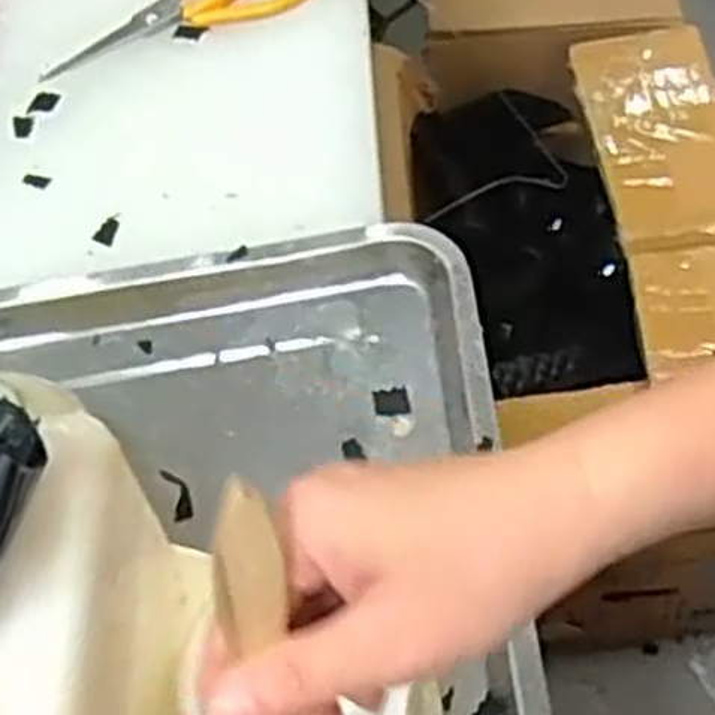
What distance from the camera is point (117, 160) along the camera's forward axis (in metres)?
0.686

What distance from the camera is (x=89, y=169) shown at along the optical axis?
0.687 metres

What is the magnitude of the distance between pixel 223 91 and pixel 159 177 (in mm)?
73

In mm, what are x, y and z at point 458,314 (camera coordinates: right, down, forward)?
(49, -21, 574)

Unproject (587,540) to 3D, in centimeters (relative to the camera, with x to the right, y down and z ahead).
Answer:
(6.1, 4.7, 31.6)

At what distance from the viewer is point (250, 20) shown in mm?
726

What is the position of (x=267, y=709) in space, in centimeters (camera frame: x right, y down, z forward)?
(-2.3, 9.0, 32.6)

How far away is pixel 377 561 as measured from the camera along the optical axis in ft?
1.053

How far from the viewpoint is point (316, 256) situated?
604mm

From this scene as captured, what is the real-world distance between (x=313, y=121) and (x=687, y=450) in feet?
1.368

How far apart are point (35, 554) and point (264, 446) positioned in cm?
20.7

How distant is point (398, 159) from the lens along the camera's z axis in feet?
4.190

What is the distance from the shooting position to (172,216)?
653mm

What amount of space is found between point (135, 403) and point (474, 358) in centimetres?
16.7

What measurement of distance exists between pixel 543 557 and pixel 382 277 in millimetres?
307

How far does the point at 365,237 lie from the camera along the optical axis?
0.602m

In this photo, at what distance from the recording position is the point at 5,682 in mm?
359

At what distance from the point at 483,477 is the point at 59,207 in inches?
16.47
